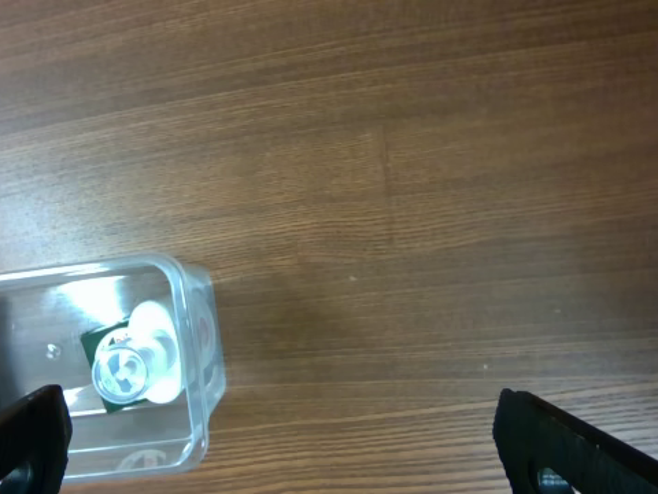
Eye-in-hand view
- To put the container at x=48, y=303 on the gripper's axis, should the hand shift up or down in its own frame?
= down
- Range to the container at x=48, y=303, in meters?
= 0.375
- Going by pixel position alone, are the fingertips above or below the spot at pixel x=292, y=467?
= above
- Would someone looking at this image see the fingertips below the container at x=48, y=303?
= yes
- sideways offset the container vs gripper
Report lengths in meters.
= left: 0.209
